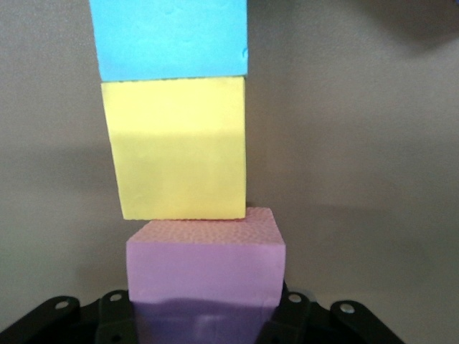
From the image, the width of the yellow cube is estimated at 2.4 in.
